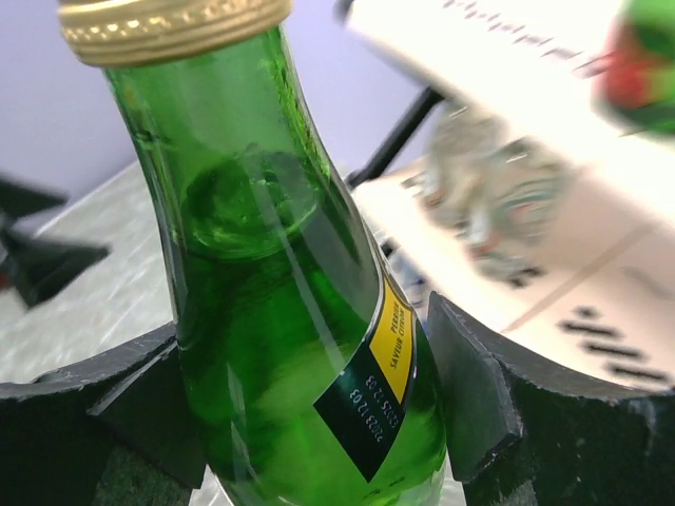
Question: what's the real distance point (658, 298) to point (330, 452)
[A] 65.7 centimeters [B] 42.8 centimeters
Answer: B

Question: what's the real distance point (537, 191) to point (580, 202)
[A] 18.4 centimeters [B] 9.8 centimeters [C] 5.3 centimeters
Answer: A

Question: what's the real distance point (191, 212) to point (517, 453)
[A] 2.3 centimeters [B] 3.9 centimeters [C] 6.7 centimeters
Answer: C

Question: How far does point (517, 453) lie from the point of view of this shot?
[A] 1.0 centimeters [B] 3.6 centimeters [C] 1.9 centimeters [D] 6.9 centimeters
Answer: D

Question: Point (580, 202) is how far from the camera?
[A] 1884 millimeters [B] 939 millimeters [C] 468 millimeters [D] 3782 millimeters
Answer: C

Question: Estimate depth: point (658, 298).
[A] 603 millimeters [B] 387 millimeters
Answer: B

